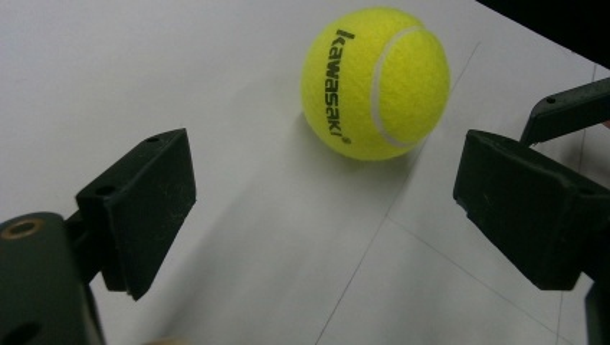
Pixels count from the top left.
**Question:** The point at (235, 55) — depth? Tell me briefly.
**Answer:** The depth is 7.2 in.

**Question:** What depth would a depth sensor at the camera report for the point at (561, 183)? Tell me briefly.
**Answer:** The depth is 2.6 in.

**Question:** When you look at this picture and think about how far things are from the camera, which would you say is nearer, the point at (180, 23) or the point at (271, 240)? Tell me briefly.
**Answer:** That's the point at (271, 240).

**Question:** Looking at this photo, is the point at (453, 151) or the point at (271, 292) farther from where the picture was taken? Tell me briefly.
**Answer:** It's the point at (453, 151).

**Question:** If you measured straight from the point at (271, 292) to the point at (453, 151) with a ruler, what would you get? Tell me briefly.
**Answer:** I get 5.3 in.

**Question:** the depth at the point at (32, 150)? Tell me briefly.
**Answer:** Around 5.2 in.

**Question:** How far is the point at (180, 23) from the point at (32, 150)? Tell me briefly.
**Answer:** My estimate is 4.2 in.

